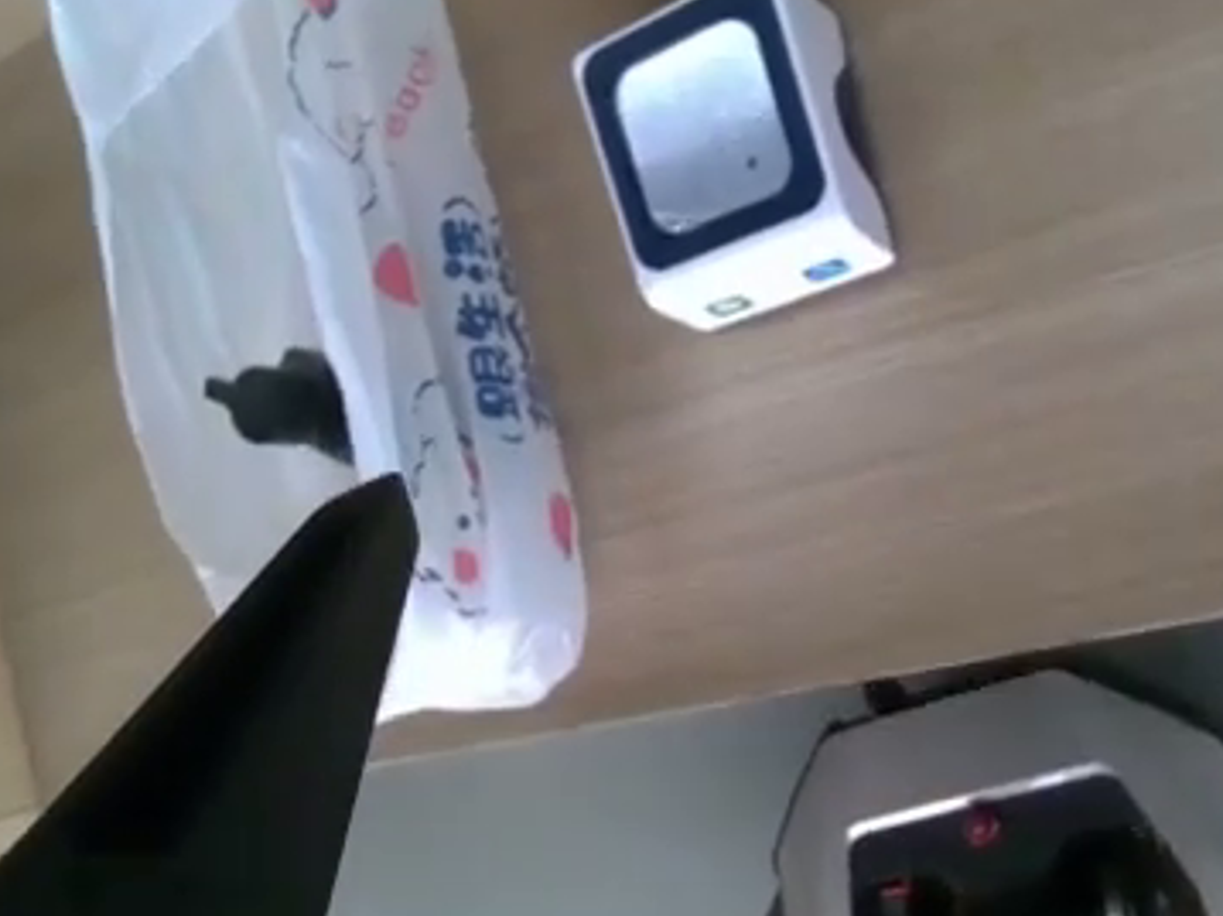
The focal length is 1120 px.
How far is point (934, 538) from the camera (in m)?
0.47
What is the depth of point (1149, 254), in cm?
42.6
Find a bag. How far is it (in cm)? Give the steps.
Pixel: (257, 261)
Endpoints: (117, 364), (509, 283)
Size in pixels = √((509 - 117)² + (364 - 283)²) = 400 px
True size ≈ 18.6 cm
Depth = focal length · true size / size in pixels = 1120 · 18.6 / 400 = 52.1 cm
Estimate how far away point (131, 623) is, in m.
0.68
